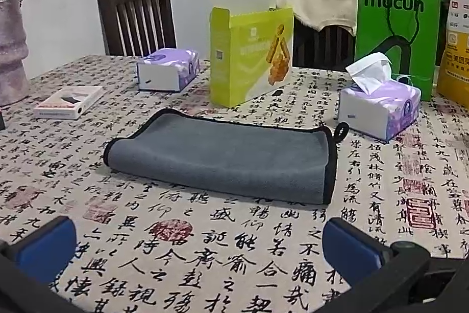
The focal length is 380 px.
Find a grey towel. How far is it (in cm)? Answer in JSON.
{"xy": [308, 150], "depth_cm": 51.3}
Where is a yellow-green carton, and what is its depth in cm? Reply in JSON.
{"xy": [251, 35], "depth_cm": 67.5}
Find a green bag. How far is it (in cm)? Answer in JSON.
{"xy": [399, 2], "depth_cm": 64.1}
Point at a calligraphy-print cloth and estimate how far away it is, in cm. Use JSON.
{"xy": [161, 252], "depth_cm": 35.9}
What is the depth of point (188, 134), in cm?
57.9
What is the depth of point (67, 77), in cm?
95.6
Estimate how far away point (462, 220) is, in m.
0.35
